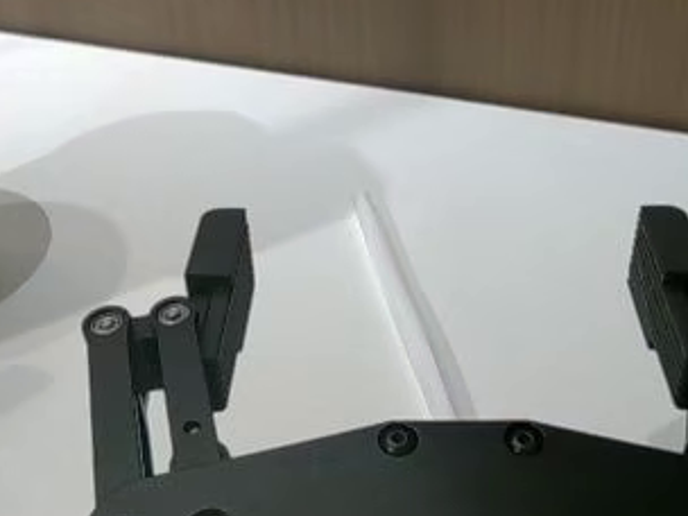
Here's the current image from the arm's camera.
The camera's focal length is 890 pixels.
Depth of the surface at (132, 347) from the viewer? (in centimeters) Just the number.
15.6
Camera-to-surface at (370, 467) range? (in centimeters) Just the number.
12.1
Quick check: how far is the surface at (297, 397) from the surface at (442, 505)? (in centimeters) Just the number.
19.5
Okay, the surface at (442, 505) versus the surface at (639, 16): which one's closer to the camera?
surface at (442, 505)
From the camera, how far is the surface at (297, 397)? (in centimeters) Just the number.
30.8
